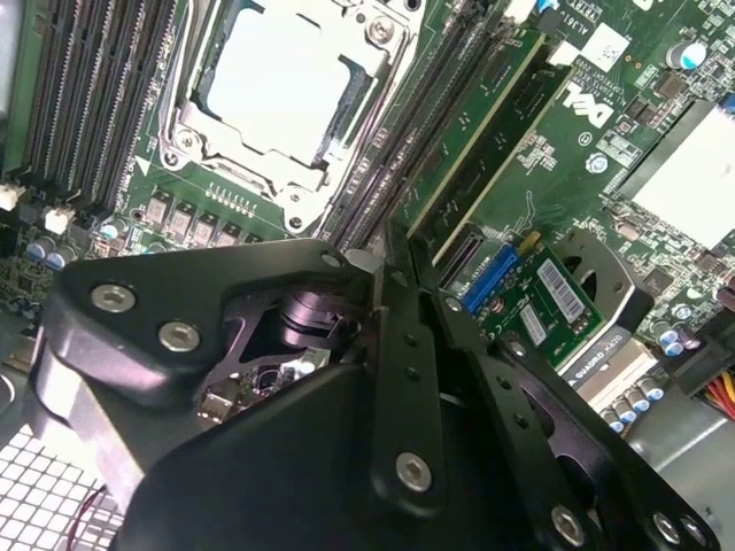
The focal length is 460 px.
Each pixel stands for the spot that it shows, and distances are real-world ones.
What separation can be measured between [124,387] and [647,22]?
7.47 inches

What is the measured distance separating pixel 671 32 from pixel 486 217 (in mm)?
89

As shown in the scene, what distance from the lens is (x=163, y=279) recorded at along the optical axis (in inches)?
3.25

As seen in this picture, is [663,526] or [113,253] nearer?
[663,526]

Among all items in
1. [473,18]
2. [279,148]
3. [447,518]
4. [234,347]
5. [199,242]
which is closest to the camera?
[447,518]

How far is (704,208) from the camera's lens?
6.94 inches

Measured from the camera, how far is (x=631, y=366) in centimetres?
20.9

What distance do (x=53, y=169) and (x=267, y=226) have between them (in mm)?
89

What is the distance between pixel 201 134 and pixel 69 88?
2.02 inches

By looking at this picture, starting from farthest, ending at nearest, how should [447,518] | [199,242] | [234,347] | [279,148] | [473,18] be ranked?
1. [199,242]
2. [279,148]
3. [473,18]
4. [234,347]
5. [447,518]

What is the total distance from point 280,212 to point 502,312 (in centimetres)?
10.0

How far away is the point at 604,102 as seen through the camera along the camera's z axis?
0.17m

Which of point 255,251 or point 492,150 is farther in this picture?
point 492,150

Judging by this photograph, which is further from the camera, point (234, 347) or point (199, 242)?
point (199, 242)

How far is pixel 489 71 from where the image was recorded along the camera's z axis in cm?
15.8

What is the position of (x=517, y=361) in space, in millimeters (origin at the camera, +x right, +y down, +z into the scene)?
(40, 23, 119)

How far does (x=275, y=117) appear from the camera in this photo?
0.551ft

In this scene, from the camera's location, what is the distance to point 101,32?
16.0cm

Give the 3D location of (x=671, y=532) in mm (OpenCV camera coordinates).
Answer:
(54, 46, 80)

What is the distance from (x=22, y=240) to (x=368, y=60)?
0.576ft

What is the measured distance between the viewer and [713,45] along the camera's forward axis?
0.517 ft

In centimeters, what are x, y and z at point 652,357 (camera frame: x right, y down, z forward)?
(13.3, 4.0, 20.9)

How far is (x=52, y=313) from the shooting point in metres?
0.07
